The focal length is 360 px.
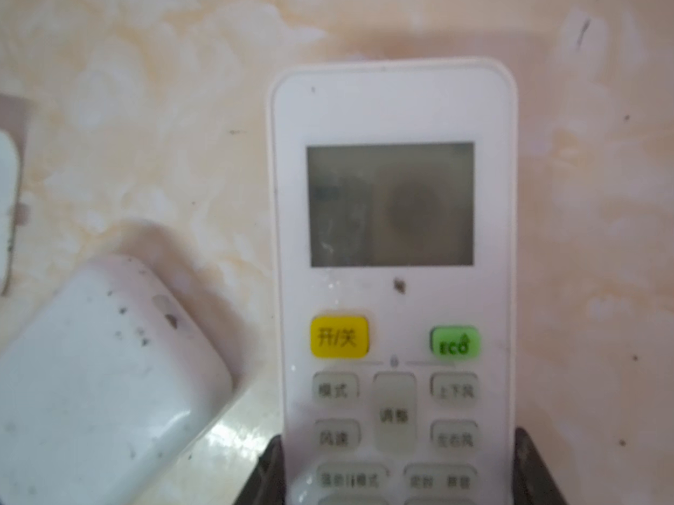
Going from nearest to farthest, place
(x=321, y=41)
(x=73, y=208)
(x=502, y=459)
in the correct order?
(x=502, y=459) < (x=321, y=41) < (x=73, y=208)

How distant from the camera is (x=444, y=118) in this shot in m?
0.073

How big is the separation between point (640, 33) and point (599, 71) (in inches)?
0.51

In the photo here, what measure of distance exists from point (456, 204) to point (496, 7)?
0.190 ft

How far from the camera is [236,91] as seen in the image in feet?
0.369

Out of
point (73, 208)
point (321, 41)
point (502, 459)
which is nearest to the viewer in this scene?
point (502, 459)

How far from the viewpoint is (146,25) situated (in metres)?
0.120

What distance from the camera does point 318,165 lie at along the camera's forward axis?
0.261 feet

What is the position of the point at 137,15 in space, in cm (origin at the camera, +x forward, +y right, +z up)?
(12.0, -5.9, 6.7)

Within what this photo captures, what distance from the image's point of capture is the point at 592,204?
0.283ft

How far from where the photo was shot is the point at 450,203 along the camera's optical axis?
0.074m

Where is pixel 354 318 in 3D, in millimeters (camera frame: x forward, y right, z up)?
(80, 4, -14)

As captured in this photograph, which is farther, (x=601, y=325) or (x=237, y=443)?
(x=237, y=443)

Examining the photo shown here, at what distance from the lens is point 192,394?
10.2cm

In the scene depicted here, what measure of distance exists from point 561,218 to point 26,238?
0.540 ft

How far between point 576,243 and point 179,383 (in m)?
0.110

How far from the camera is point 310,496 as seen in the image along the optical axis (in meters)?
0.085

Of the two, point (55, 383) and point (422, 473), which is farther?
point (55, 383)

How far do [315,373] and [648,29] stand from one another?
4.55 inches

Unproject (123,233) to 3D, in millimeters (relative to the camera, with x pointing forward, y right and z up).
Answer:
(124, -65, 5)

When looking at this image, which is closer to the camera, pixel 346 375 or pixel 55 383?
pixel 346 375

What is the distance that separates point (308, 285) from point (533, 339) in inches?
2.44

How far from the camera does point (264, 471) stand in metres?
0.083
